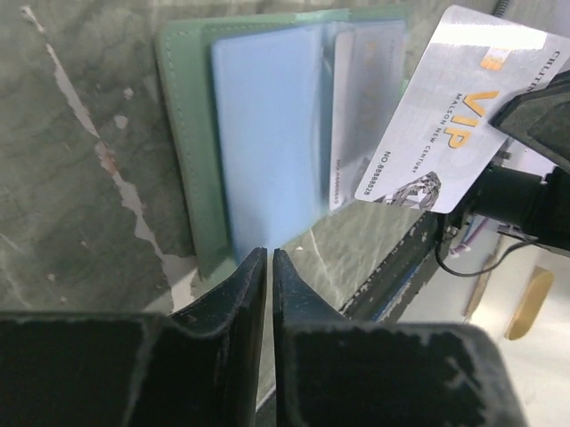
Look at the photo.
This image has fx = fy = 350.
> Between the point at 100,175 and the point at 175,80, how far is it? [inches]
1.5 in
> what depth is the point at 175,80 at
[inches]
4.2 in
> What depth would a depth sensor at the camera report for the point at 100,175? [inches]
4.2 in
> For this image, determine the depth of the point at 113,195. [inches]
4.4 in
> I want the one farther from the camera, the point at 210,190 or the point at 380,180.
The point at 380,180
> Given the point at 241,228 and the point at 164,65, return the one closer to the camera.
The point at 164,65
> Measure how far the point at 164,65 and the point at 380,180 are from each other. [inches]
4.0 in
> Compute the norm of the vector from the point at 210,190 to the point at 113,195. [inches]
1.3 in
